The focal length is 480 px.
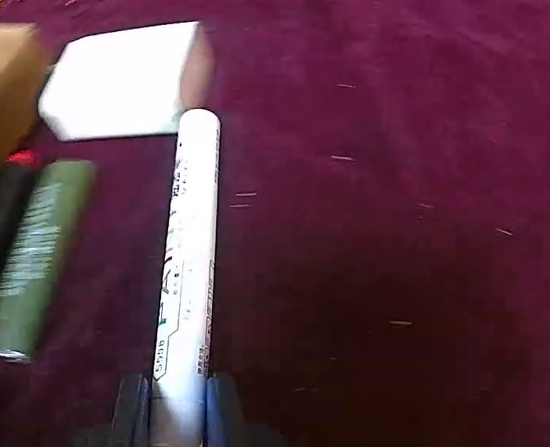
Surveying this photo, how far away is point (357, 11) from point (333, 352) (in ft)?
0.531

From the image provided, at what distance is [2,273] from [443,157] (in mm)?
169

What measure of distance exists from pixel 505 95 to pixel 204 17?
14.9 cm

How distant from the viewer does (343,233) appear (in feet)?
0.517

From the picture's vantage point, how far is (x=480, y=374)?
0.423ft

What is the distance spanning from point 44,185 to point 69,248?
1.25 inches

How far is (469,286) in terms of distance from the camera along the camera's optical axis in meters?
0.143

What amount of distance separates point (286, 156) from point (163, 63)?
0.192 ft

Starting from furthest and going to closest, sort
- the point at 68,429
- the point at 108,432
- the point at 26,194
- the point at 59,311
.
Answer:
the point at 26,194
the point at 59,311
the point at 68,429
the point at 108,432

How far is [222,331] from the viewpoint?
5.73 inches

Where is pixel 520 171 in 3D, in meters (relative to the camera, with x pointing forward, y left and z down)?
(0.162, -0.092, -0.020)

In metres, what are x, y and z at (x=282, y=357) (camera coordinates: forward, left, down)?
(0.139, -0.003, 0.039)

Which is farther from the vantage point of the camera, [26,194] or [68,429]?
[26,194]

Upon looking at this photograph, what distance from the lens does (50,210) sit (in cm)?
17.0

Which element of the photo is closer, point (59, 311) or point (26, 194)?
point (59, 311)

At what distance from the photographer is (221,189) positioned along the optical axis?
0.173 meters

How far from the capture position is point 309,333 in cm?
14.2

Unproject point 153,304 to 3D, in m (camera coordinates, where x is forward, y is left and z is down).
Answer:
(0.152, 0.039, 0.026)

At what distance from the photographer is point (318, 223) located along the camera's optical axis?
0.161m

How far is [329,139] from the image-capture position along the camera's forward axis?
17.8 centimetres

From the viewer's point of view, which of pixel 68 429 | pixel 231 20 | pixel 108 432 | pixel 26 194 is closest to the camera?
pixel 108 432

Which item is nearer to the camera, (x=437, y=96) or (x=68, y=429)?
(x=68, y=429)

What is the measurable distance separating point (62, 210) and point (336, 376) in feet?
0.381
